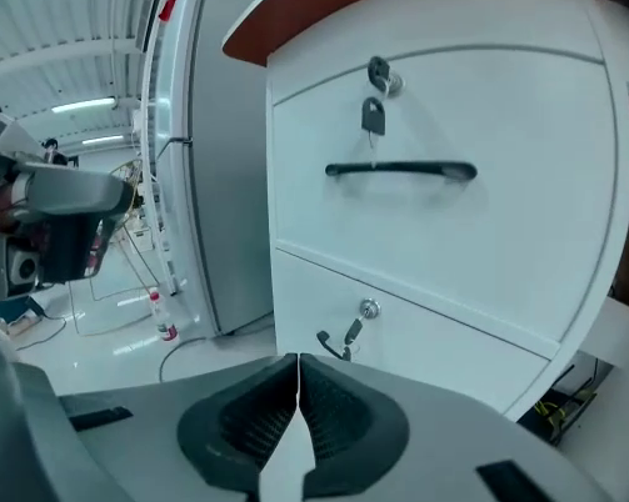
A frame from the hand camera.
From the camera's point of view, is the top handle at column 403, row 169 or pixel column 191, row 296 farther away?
Pixel column 191, row 296.
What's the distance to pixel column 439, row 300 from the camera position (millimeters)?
~122 millimeters.
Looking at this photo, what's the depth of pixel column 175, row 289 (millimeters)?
~879 millimeters.
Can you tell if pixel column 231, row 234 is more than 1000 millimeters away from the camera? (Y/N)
N.
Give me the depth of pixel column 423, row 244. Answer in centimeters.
~12.6 centimeters.
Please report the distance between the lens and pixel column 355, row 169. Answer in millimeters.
~142 millimeters.
